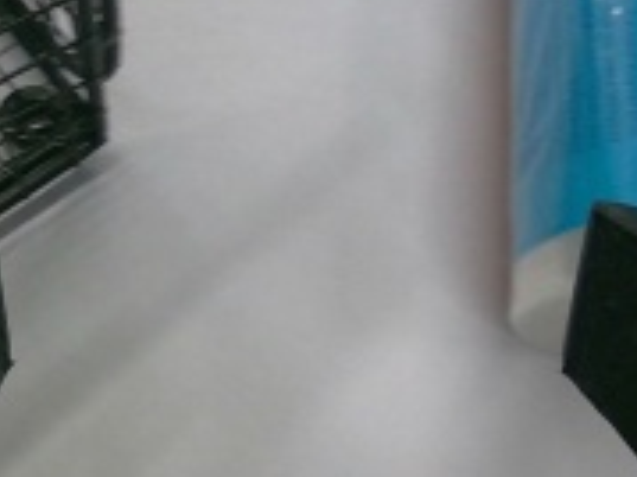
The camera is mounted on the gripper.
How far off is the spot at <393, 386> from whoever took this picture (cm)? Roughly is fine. The camera is 17 cm from the spot at <393, 386>.
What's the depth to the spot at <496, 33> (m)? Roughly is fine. Its depth is about 0.21 m.
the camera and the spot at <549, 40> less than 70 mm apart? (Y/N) N
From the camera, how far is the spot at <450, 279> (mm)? It's 181 mm away.
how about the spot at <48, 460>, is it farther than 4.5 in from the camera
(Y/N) Y
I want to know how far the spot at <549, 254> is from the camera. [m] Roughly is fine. 0.15 m.
